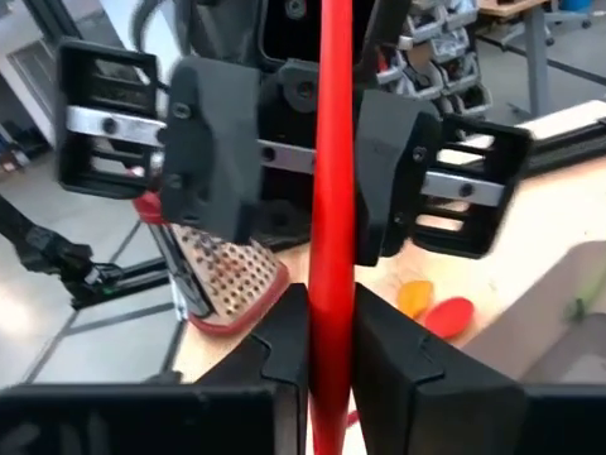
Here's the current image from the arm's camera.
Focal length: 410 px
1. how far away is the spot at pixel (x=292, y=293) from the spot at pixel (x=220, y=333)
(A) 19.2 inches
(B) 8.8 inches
A
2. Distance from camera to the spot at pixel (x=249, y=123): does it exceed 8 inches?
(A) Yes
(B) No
B
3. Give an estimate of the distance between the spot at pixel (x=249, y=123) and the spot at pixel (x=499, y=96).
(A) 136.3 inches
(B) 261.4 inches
A
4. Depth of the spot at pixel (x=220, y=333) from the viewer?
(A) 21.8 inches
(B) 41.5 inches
A
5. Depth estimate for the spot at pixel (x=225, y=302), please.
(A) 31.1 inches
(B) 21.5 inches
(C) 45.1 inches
B
